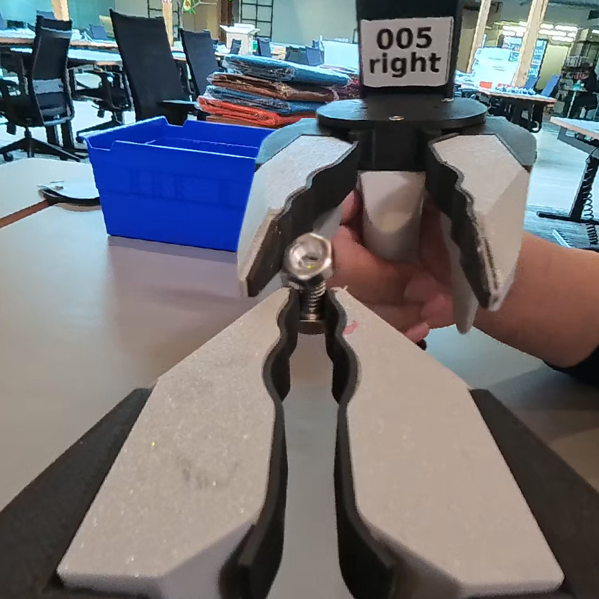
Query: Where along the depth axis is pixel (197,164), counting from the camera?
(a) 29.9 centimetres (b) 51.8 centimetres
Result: b
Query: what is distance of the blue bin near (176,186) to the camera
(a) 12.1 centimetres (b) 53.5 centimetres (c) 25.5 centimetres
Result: b
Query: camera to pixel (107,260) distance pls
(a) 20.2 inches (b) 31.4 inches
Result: a
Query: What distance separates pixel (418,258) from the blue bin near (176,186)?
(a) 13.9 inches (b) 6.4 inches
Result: a
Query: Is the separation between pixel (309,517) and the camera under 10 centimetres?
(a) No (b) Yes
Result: a
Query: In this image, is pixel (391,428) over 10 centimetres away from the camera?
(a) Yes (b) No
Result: b
